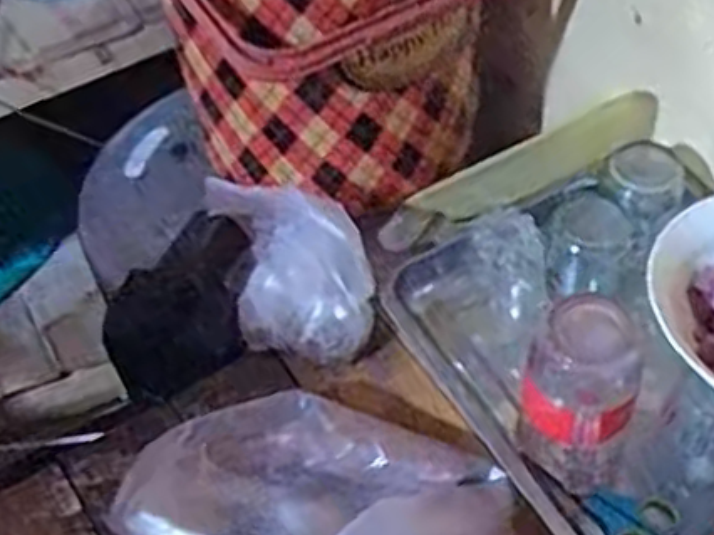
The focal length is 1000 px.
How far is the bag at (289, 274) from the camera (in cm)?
76.6
